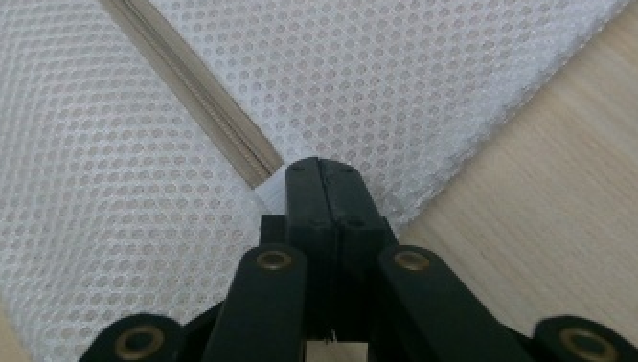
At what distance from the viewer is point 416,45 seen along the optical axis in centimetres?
11.9

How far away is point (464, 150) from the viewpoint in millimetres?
113

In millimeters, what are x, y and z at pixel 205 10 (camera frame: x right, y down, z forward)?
(-35, -53, 125)

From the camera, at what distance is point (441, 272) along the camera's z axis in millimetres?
68

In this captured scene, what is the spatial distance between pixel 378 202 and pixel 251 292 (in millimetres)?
44

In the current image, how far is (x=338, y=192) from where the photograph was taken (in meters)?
0.082

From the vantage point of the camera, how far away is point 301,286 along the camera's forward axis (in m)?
0.063

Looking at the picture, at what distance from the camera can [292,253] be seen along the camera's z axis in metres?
0.070

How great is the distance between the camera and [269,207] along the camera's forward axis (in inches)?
3.80

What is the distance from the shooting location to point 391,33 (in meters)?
0.120

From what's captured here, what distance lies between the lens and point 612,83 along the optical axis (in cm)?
11.7

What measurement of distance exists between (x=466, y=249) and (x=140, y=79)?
105 mm

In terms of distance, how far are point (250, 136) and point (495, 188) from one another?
67 mm

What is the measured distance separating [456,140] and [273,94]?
5.2cm

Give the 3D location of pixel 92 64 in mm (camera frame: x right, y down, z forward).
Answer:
(-71, -37, 124)

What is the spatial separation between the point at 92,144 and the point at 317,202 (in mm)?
73

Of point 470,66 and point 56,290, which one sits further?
point 470,66

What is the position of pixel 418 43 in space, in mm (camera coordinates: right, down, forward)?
(28, -39, 119)

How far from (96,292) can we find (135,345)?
4.7 centimetres

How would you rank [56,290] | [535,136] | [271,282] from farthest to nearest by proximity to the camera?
[535,136], [56,290], [271,282]

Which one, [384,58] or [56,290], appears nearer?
[56,290]

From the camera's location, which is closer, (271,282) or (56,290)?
(271,282)

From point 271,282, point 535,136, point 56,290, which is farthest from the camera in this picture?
point 535,136
